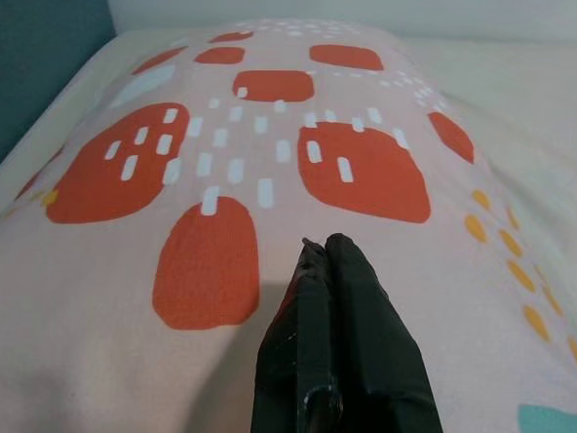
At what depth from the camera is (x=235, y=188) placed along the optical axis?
165 millimetres

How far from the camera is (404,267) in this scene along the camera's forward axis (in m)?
0.14

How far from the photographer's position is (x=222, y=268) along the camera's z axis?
5.36 inches

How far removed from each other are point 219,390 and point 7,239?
12.0cm

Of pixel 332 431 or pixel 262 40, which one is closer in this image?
pixel 332 431

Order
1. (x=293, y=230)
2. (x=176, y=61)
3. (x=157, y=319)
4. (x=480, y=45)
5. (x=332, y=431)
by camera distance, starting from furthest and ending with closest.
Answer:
(x=480, y=45) > (x=176, y=61) > (x=293, y=230) > (x=157, y=319) > (x=332, y=431)

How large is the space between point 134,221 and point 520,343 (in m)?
0.15

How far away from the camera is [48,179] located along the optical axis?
20.0cm

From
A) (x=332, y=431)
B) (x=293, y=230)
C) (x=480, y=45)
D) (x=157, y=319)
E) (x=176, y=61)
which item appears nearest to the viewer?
(x=332, y=431)

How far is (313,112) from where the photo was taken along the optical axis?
21.4 centimetres

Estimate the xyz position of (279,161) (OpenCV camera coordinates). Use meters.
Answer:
(-0.004, -0.025, 0.179)

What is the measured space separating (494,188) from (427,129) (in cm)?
5.2

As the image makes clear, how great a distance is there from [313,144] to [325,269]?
11.1 centimetres

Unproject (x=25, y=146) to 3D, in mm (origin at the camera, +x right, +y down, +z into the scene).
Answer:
(-312, -83, 470)

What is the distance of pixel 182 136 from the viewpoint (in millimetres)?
196

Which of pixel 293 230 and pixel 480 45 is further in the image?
pixel 480 45

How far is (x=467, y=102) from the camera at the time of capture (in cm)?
58.2

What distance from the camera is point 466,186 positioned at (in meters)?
0.20

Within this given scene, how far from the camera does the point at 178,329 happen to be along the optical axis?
0.404 ft

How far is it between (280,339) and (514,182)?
17.72 inches

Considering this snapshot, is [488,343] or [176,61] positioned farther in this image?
[176,61]

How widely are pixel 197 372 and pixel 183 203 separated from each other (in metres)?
0.07

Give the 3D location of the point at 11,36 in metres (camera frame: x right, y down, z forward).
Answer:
(-0.339, -0.220, 0.484)
